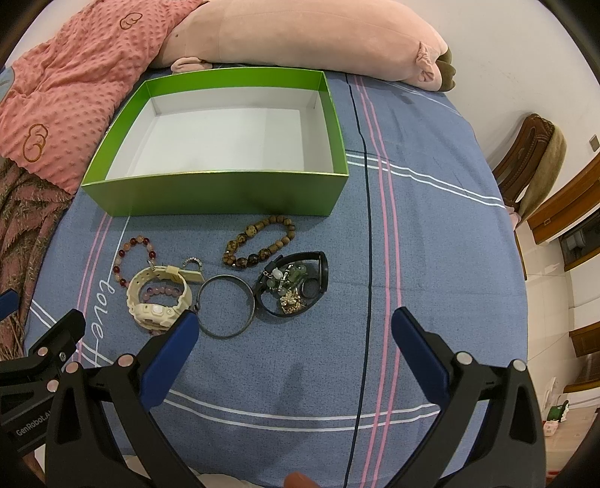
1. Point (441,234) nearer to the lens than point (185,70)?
Yes.
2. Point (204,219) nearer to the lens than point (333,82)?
Yes.
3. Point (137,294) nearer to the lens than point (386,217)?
Yes.
